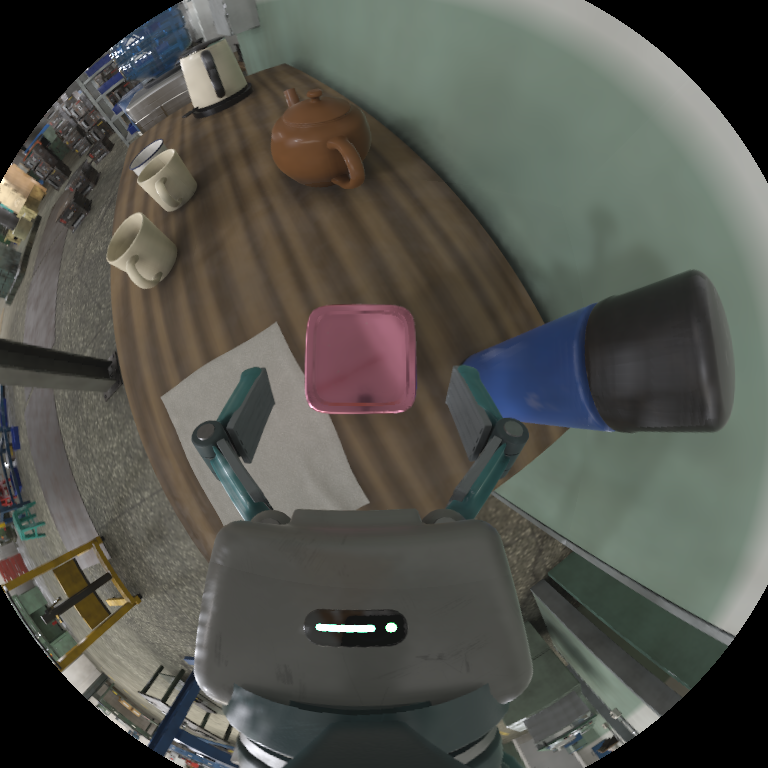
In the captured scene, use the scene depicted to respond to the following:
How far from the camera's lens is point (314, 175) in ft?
0.83

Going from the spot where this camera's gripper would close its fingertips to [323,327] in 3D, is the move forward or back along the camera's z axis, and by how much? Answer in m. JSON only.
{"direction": "forward", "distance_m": 0.039}

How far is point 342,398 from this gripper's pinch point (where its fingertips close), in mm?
41

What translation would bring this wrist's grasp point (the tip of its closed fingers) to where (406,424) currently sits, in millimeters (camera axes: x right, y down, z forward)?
(38, 45, 154)

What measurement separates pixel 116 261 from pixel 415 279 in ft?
1.32

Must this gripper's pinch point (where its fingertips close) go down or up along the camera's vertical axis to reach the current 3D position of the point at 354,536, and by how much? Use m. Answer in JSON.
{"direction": "down", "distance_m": 0.033}

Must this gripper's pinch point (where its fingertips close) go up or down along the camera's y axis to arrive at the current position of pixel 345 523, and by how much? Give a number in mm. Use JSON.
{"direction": "down", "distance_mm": 33}

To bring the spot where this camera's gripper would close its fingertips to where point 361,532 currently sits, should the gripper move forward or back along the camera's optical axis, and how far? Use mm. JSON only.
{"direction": "back", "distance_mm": 84}

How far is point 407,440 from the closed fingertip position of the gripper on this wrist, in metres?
0.17

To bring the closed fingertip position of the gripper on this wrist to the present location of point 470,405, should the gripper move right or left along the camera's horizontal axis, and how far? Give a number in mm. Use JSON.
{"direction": "right", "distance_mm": 51}

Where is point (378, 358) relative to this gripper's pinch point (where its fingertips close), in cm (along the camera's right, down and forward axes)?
(0.9, -1.7, 4.0)

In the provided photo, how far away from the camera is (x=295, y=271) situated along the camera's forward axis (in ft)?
0.95

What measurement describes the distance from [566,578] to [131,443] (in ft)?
9.01

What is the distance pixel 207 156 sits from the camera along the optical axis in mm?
292

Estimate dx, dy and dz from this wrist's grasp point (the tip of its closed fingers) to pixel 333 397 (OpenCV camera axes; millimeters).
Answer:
(-21, 9, 36)

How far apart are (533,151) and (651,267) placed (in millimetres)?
179

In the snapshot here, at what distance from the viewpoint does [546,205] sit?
216 mm

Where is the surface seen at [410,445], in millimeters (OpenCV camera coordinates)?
(30, 70, 289)

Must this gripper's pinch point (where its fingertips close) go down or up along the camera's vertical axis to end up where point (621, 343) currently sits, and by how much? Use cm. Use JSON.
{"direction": "up", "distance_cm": 1.7}

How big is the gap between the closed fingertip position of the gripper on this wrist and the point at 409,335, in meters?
0.06
